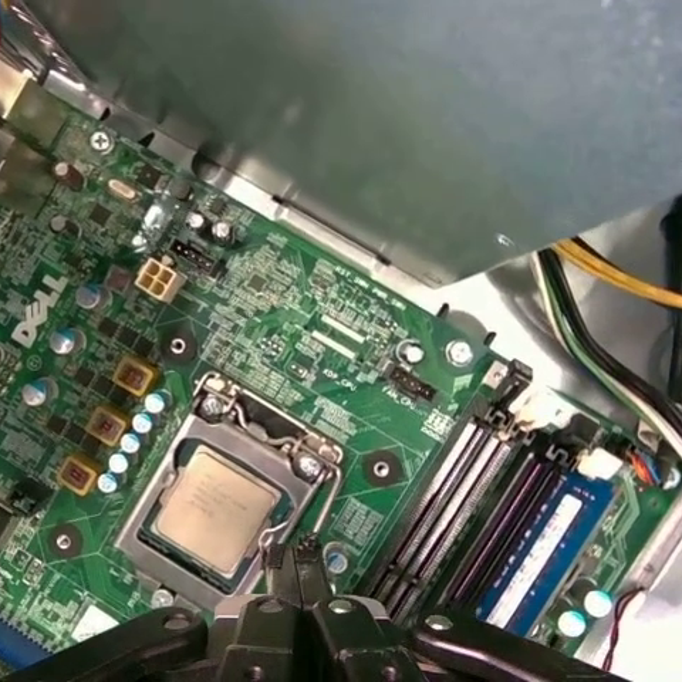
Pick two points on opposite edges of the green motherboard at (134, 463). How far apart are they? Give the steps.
Physical span ≈ 15.9 cm
Endpoints: (35, 641), (269, 222)
Apparent span = √((269 − 35)² + (641 − 222)²) = 480 px
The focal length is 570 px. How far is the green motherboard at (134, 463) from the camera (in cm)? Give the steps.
Depth = focal length × physical span ÷ apparent span = 570 × 15.9 ÷ 480 = 18.9 cm
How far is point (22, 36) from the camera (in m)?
0.16
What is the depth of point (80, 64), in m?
0.17
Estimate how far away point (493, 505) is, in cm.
17.2
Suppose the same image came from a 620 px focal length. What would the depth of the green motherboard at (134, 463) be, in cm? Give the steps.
Depth = focal length × physical span ÷ apparent span = 620 × 15.9 ÷ 480 = 20.5 cm
